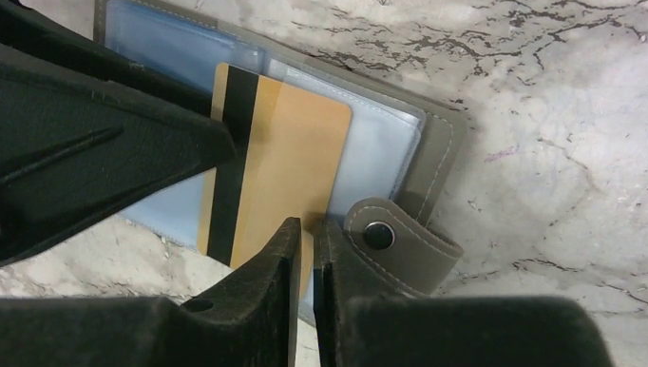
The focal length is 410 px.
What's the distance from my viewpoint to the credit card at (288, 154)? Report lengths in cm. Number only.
15.2
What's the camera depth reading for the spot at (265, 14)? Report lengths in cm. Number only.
14.8
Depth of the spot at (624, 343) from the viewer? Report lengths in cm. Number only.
13.0
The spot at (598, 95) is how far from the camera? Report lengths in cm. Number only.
11.2
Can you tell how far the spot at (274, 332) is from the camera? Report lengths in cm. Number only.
8.0
